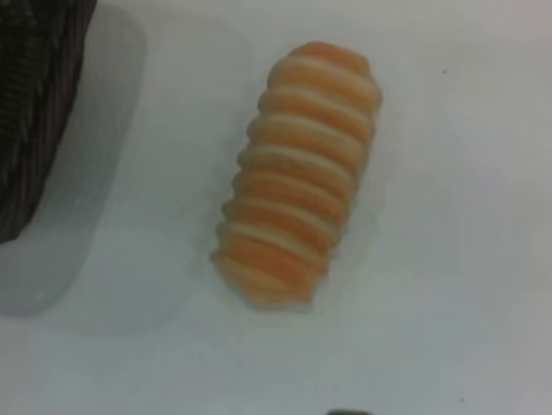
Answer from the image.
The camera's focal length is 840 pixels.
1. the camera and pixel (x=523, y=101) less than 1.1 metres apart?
yes
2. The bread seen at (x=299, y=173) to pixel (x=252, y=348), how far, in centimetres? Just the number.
9.3
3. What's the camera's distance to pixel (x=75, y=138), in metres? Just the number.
0.480
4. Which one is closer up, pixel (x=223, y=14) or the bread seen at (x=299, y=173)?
bread seen at (x=299, y=173)
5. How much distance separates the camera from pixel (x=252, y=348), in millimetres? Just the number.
428
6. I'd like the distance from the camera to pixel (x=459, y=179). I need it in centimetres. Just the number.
46.5
